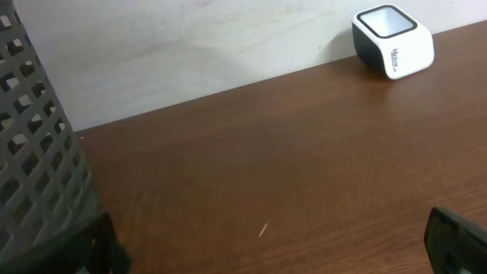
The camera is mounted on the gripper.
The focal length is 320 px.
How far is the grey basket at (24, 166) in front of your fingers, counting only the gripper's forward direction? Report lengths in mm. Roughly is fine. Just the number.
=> 167
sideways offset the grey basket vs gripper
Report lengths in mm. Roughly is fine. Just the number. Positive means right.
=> -230
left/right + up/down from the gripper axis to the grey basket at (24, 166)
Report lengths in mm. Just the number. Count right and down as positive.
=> (-230, 97)
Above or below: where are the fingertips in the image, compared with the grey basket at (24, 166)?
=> below
